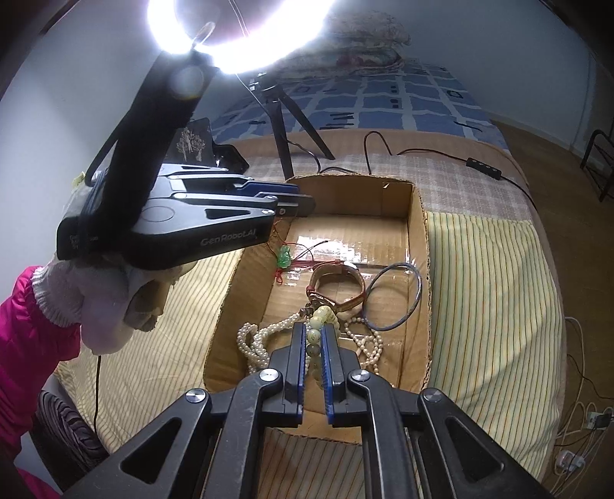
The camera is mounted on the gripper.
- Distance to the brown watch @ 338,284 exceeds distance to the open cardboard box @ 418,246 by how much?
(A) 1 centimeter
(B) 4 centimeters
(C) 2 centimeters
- (B)
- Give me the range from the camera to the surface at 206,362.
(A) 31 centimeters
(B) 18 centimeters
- (B)
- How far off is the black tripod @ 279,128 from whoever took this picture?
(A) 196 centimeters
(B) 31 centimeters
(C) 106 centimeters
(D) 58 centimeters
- (B)
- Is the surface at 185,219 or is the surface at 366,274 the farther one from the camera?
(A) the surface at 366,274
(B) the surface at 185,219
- (A)
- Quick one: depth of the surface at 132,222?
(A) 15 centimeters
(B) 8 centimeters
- (B)
